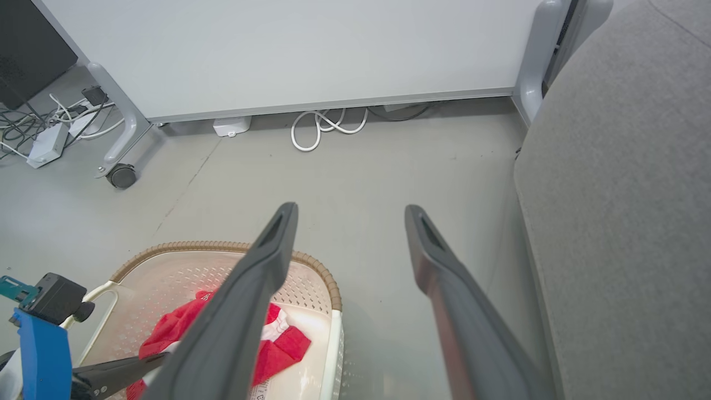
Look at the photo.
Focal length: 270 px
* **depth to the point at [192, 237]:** 54.2 centimeters
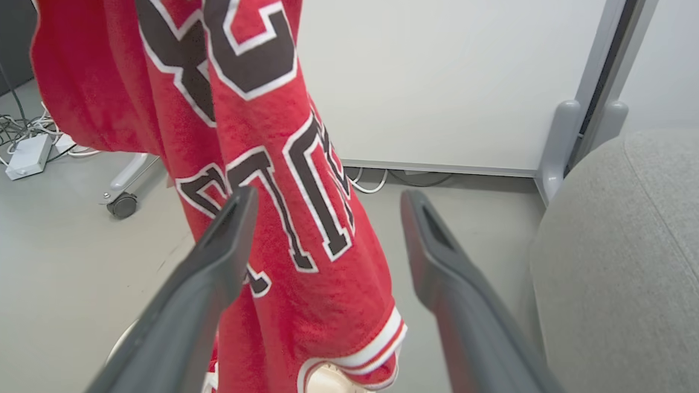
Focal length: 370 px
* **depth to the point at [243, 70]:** 11.2 centimeters
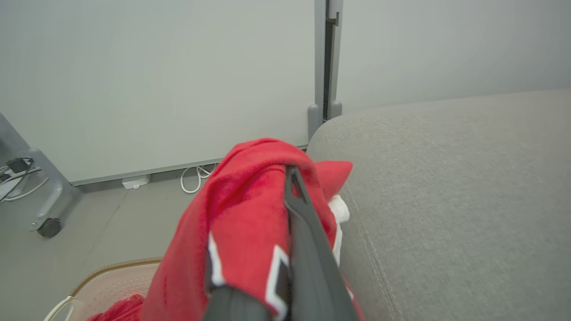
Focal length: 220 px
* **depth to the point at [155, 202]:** 78.0 centimeters
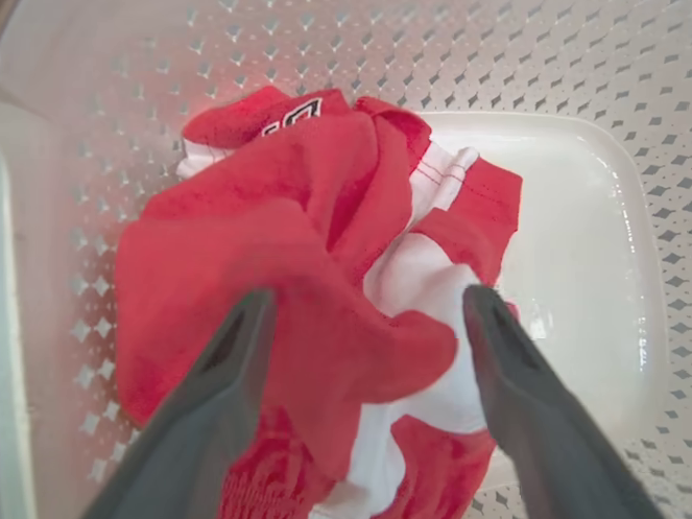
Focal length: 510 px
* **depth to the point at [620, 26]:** 19.7 centimeters
